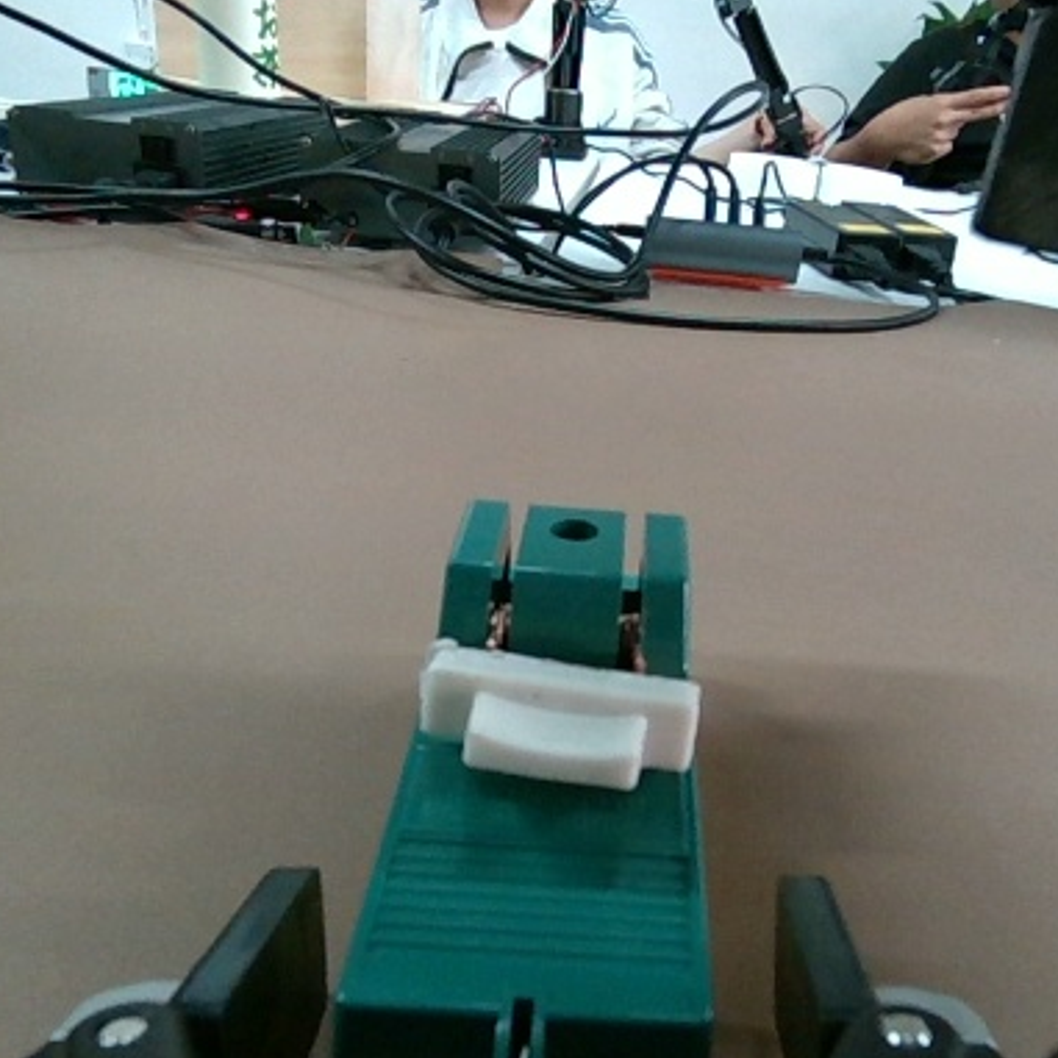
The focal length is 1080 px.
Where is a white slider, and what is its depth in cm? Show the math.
Pixel: (529, 717)
Edges: (421, 697), (692, 743)
Size in pixels = √((692 − 421)² + (743 − 697)²) = 275 px
True size ≈ 3.7 cm
Depth = focal length × true size ÷ size in pixels = 1080 × 3.7 ÷ 275 = 14.5 cm
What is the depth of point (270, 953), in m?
0.132
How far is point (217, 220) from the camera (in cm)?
60.7
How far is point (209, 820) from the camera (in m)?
0.184
